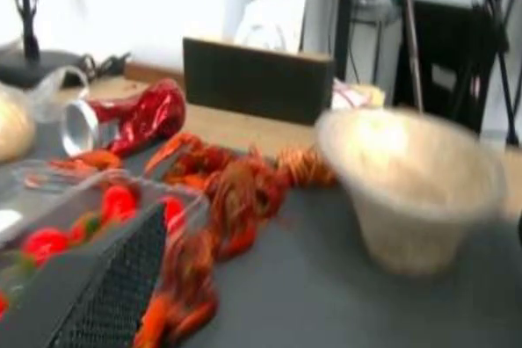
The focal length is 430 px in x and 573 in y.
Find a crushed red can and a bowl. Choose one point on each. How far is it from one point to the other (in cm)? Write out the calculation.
Crushed red can: at (126, 125), depth: about 48.6 cm
Bowl: at (419, 177), depth: about 42.4 cm
Offset in the image plane: about 32.2 cm
Depth offset = 48.6 - 42.4 = 6.2 cm
Total distance = sqrt(offset in the image plane^2 + depth offset^2) = sqrt(32.2^2 + 6.2^2) = 32.8 cm
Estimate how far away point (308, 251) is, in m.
0.363
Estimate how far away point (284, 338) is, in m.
0.275
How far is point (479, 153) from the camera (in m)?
0.378
